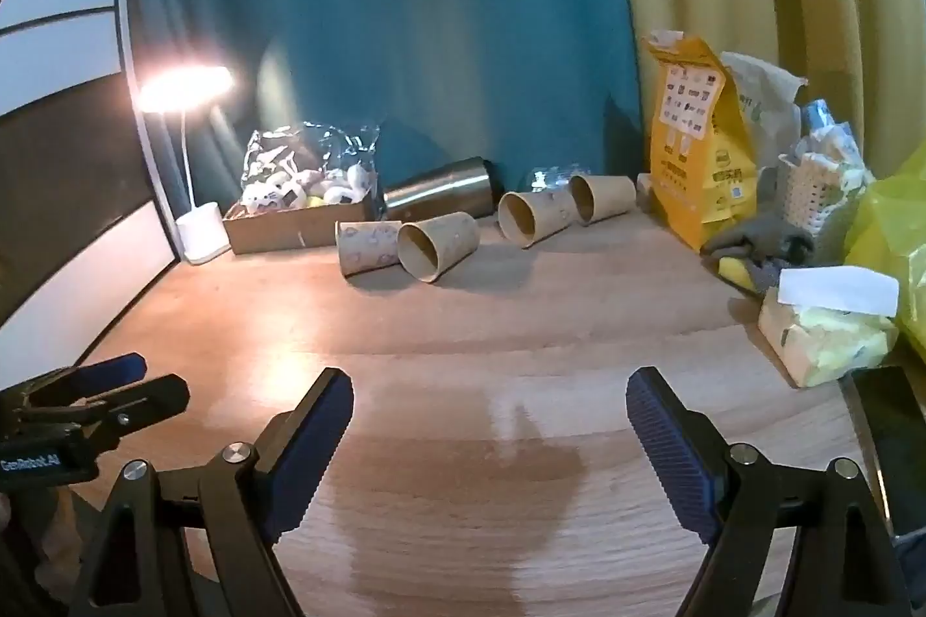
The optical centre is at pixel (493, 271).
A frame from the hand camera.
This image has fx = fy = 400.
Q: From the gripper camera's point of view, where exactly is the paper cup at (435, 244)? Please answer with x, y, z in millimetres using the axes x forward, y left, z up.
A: (432, 60, 19)
